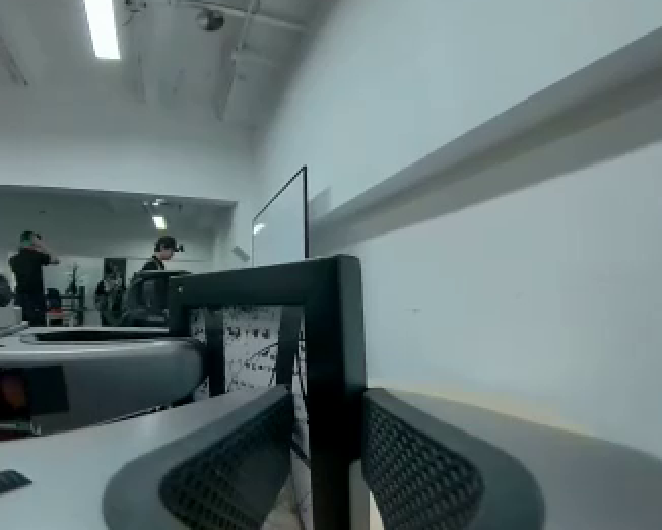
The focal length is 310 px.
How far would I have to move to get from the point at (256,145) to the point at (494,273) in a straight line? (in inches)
123.5 in

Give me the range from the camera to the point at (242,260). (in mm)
3404 mm

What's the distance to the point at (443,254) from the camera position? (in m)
1.065 m

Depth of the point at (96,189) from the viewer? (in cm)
274.0 cm

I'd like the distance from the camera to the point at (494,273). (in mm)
867 mm

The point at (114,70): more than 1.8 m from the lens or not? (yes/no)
yes

